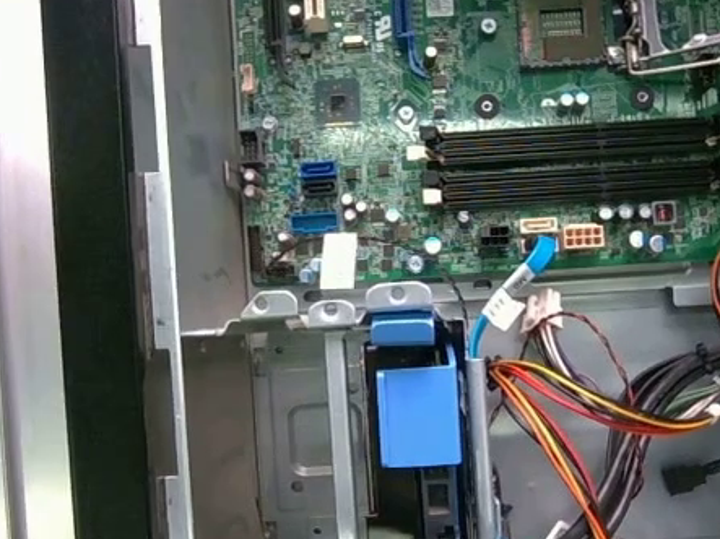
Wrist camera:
* **camera range to pixel (683,448):** 30.4 centimetres
* **green motherboard pixel:** (545,171)
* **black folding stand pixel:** not in this picture
